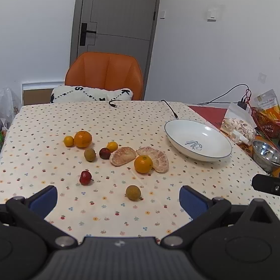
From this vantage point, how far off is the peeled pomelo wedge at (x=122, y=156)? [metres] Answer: 0.410 m.
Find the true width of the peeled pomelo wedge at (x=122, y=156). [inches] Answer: 1.5 in.
